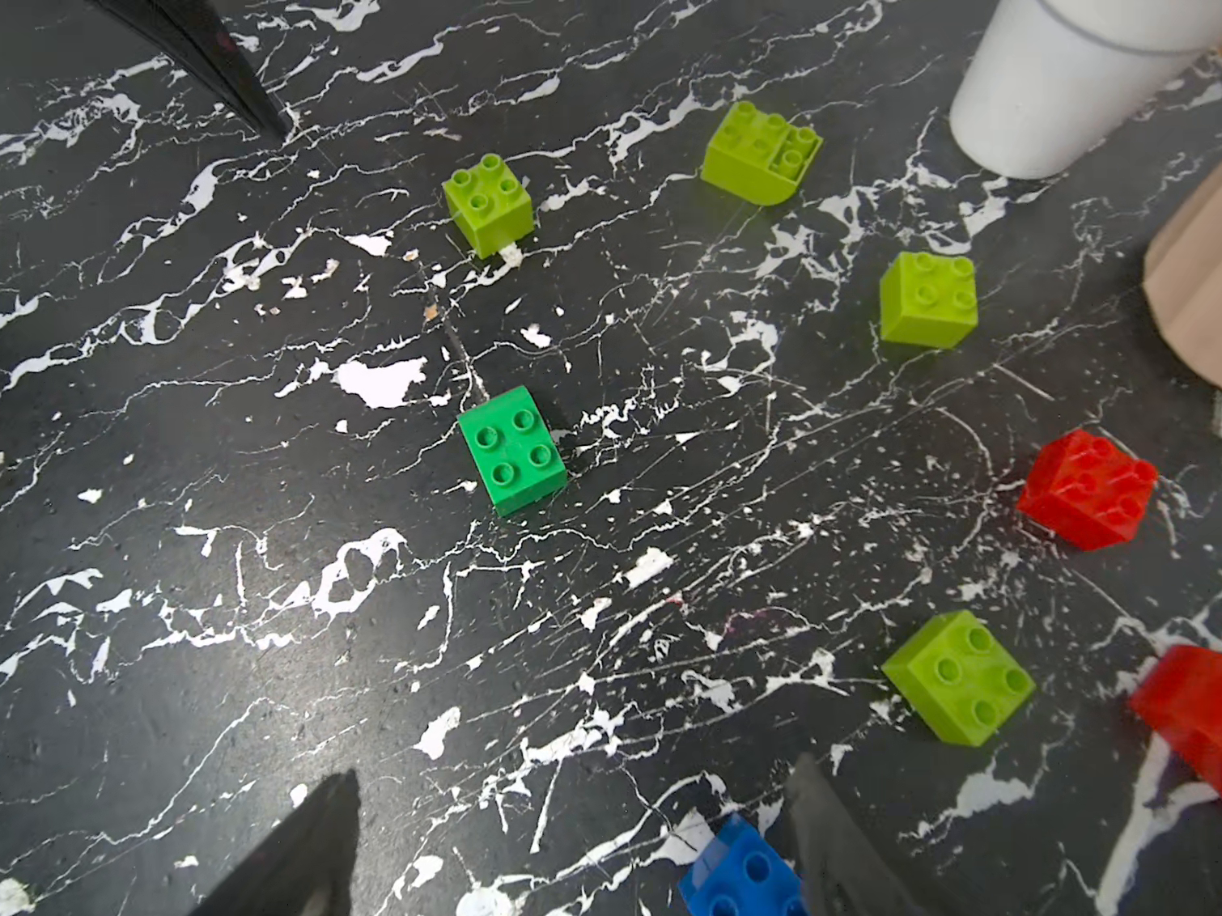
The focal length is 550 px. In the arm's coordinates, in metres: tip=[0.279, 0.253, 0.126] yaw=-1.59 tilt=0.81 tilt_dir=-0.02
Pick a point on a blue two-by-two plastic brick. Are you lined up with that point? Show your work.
Blue two-by-two plastic brick: at (739, 888)
Spot straight below the gripper: (581, 752)
Error right in the picture ≈ 0.051 m
Error up in the picture ≈ -0.035 m
Picture right, in the arm's axes = (cos(yaw), sin(yaw)) = (cos(-1.59), sin(-1.59)) = (-0.019, -1.000)
Picture up, in the arm's axes = (-sin(yaw), cos(yaw)) = (1.000, -0.019)
Move = error right * picture right + error up * picture up = 0.051 * (-0.019, -1.000) + (-0.035) * (1.000, -0.019) = (-0.036, -0.050) m
Target = tip + move = (0.279, 0.253) + (-0.036, -0.050) = (0.243, 0.203) m
Distance to move = sqrt((-0.036)^2 + (-0.050)^2) = 0.062 m
Lined up (within 0.02 m)? 0.062 >= 0.02, so no
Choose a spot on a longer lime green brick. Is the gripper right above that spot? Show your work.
Longer lime green brick: at (954, 672)
Spot straight below the gripper: (581, 752)
Error right in the picture ≈ 0.129 m
Error up in the picture ≈ 0.026 m
Picture right, in the arm's axes = (cos(yaw), sin(yaw)) = (cos(-1.59), sin(-1.59)) = (-0.019, -1.000)
Picture up, in the arm's axes = (-sin(yaw), cos(yaw)) = (1.000, -0.019)
Move = error right * picture right + error up * picture up = 0.129 * (-0.019, -1.000) + 0.026 * (1.000, -0.019) = (0.024, -0.129) m
Target = tip + move = (0.279, 0.253) + (0.024, -0.129) = (0.303, 0.124) m
Distance to move = sqrt(0.024^2 + (-0.129)^2) = 0.131 m
Lined up (within 0.02 m)? 0.131 >= 0.02, so no
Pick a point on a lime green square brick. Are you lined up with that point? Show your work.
Lime green square brick: at (927, 285)
Spot straight below the gripper: (581, 752)
Error right in the picture ≈ 0.148 m
Error up in the picture ≈ 0.176 m
Picture right, in the arm's axes = (cos(yaw), sin(yaw)) = (cos(-1.59), sin(-1.59)) = (-0.019, -1.000)
Picture up, in the arm's axes = (-sin(yaw), cos(yaw)) = (1.000, -0.019)
Move = error right * picture right + error up * picture up = 0.148 * (-0.019, -1.000) + 0.176 * (1.000, -0.019) = (0.173, -0.151) m
Target = tip + move = (0.279, 0.253) + (0.173, -0.151) = (0.452, 0.102) m
Distance to move = sqrt(0.173^2 + (-0.151)^2) = 0.230 m
Lined up (within 0.02 m)? 0.230 >= 0.02, so no
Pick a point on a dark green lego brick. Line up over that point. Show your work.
Dark green lego brick: at (512, 447)
Spot straight below the gripper: (581, 752)
Error right in the picture ≈ -0.028 m
Error up in the picture ≈ 0.105 m
Picture right, in the arm's axes = (cos(yaw), sin(yaw)) = (cos(-1.59), sin(-1.59)) = (-0.019, -1.000)
Picture up, in the arm's axes = (-sin(yaw), cos(yaw)) = (1.000, -0.019)
Move = error right * picture right + error up * picture up = -0.028 * (-0.019, -1.000) + 0.105 * (1.000, -0.019) = (0.106, 0.026) m
Target = tip + move = (0.279, 0.253) + (0.106, 0.026) = (0.385, 0.279) m
Distance to move = sqrt(0.106^2 + 0.026^2) = 0.109 m
Lined up before moving (within 0.02 m)? 0.109 >= 0.02, so no
